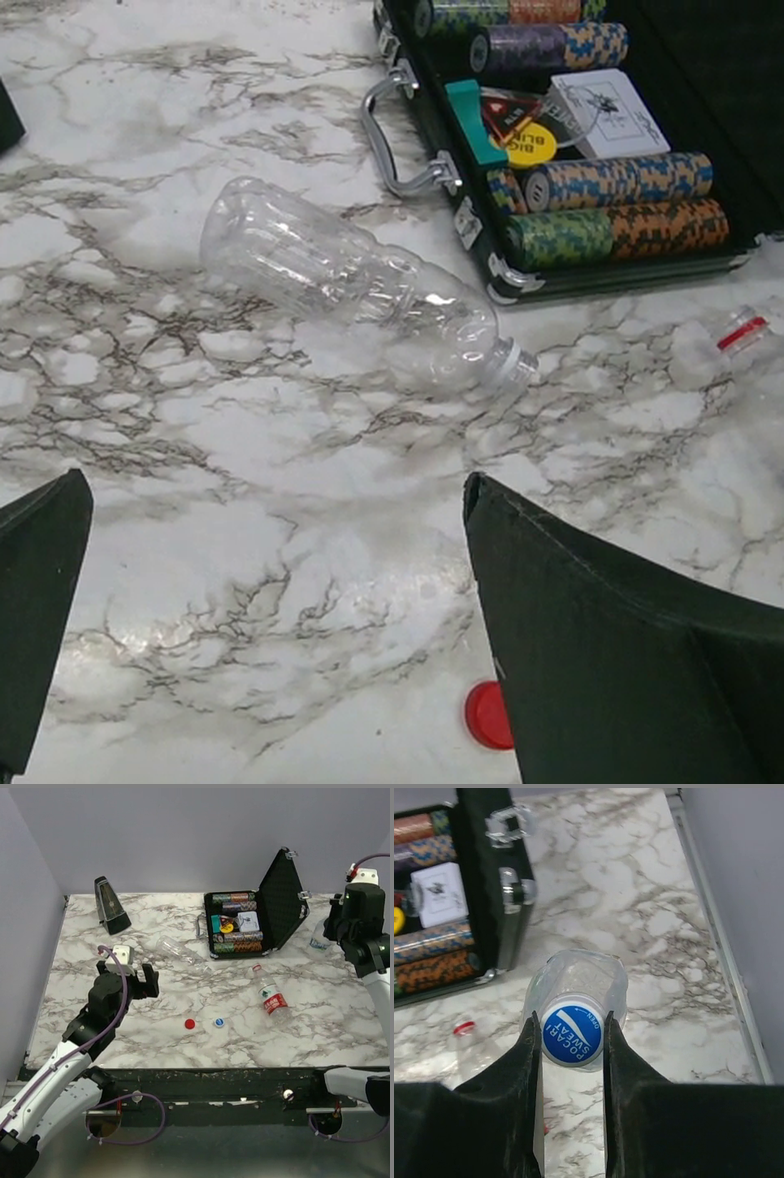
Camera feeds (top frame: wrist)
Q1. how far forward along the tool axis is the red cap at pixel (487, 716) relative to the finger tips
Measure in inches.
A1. approx. 0.3 in

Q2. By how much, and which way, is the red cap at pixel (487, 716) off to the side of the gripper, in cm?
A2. 9.7 cm right

